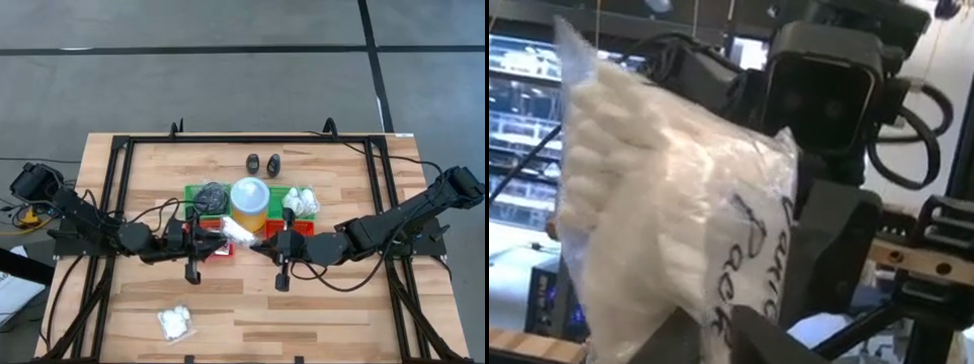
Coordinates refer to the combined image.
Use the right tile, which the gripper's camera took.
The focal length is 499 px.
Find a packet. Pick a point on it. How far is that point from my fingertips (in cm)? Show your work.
Where the fingertips would meet: pixel (721, 328), depth ~ 11.0 cm
Packet: pixel (657, 191), depth ~ 11.4 cm
Ahead = object depth - fingertip depth = 11.4 - 11.0 = 0.4 cm
Right of the fingertips ~ -1.4 cm
Down from the fingertips ~ -3.1 cm
Total distance = sqrt(ahead**2 + right**2 + down**2) = sqrt(0.4**2 + (-1.4)**2 + (-3.1)**2) = 3.4 cm
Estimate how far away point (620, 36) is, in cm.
437.5
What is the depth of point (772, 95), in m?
0.224
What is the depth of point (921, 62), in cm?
422.4
